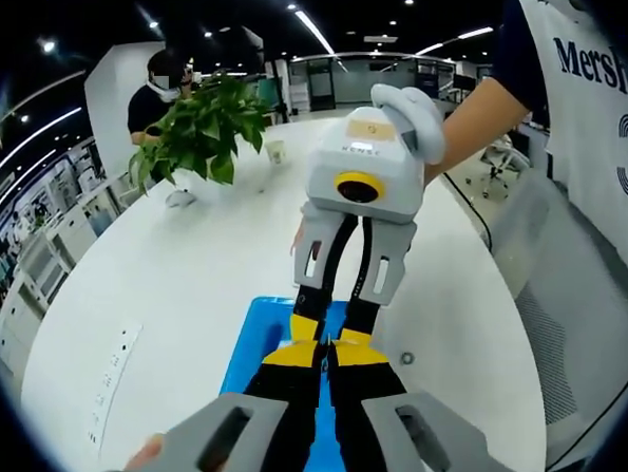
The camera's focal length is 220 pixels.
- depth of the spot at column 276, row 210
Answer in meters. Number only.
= 0.484
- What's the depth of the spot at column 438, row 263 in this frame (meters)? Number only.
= 0.301
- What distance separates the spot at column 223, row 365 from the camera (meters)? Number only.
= 0.219
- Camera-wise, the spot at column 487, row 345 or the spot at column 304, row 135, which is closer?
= spot at column 487, row 345
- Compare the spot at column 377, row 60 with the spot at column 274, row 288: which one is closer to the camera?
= spot at column 274, row 288
